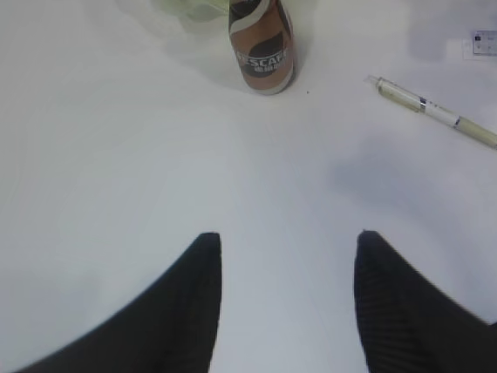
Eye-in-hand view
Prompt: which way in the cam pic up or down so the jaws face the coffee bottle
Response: That's a move up.

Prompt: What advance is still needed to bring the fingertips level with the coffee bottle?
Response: About 26.4 centimeters, forward only.

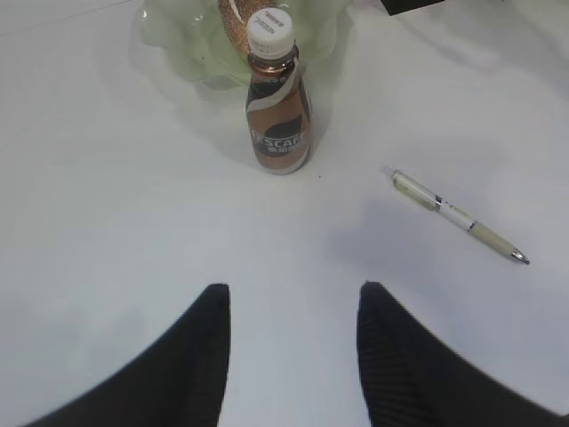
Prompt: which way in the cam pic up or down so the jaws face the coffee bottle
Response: That's a move up.

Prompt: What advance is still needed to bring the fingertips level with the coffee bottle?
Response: About 24.4 centimeters, forward only.

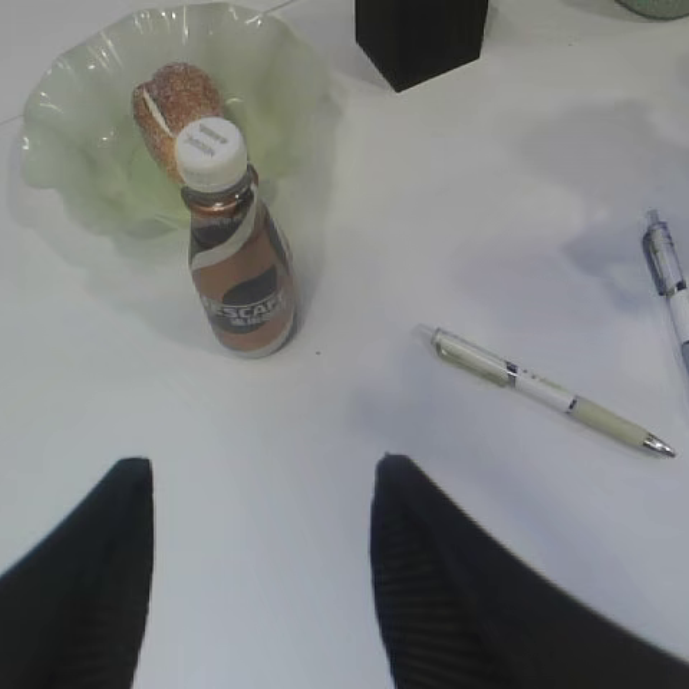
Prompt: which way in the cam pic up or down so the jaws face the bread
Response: That's a move up.

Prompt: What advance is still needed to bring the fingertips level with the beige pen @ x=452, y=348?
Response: About 28.3 centimeters, forward only.

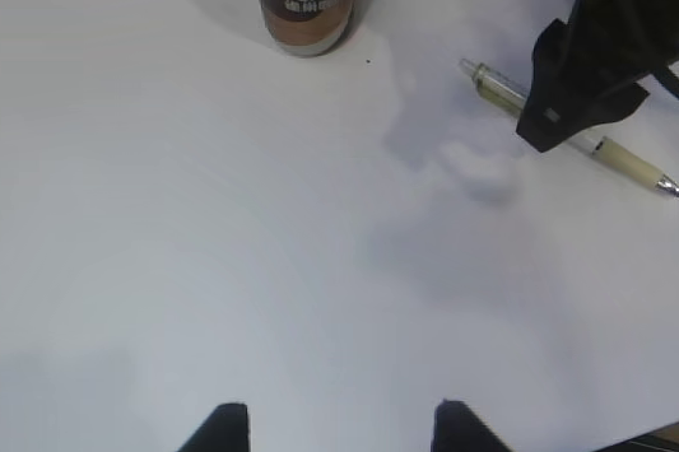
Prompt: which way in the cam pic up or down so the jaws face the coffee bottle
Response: That's a move up.

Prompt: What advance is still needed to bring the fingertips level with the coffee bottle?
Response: About 27.5 centimeters, forward only.

